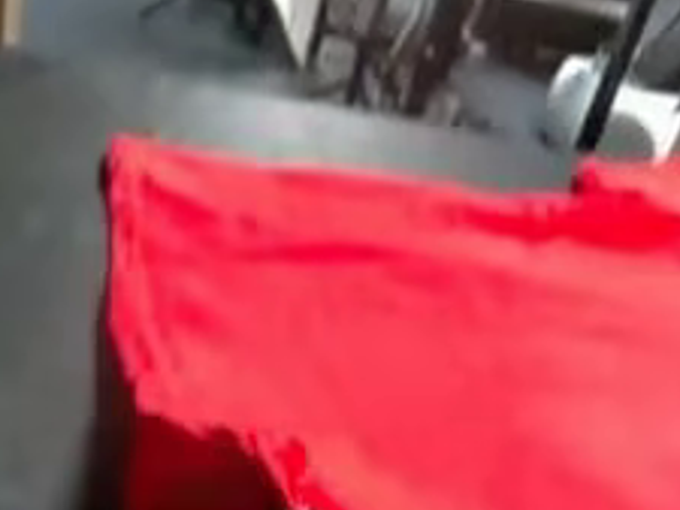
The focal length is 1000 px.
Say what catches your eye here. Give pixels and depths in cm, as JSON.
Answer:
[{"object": "red T-shirt", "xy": [651, 408], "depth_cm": 44.6}]

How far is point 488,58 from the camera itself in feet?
12.79

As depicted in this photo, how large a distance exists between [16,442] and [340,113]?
413mm

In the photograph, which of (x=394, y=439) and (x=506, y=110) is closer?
(x=394, y=439)

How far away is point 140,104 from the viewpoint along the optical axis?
24.11 inches

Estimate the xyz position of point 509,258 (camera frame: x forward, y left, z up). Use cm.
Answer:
(53.2, -8.7, -0.2)

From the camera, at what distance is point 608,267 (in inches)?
22.15

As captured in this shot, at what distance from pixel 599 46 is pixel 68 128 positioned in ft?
12.34

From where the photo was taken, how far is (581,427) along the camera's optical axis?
0.42 meters

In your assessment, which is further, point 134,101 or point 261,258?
point 134,101

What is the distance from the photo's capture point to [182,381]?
376 millimetres

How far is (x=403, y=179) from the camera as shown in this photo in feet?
2.03

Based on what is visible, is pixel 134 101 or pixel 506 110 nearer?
pixel 134 101

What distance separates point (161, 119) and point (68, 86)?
63mm

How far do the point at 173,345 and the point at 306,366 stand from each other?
0.185 ft

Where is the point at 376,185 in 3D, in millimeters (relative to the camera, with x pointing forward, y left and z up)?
(562, -19, 38)

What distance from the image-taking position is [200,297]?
437mm

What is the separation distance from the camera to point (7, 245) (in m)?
0.44
